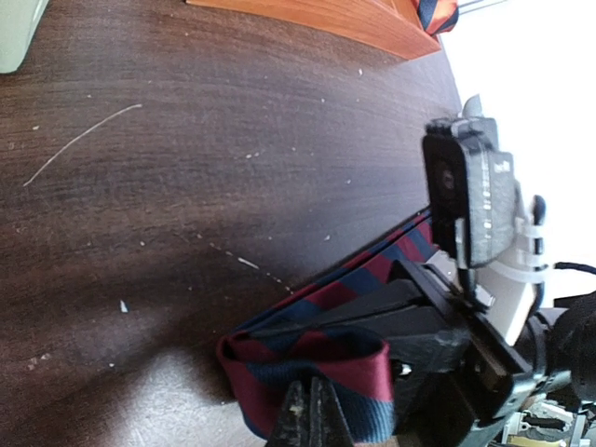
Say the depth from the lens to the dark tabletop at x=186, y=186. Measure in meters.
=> 0.120
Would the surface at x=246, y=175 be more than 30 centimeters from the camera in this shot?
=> No
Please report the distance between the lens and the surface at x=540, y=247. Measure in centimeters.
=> 9.3
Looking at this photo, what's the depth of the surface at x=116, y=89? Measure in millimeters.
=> 97
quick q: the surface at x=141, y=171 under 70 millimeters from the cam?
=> No
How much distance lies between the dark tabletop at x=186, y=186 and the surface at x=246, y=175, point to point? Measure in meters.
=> 0.033
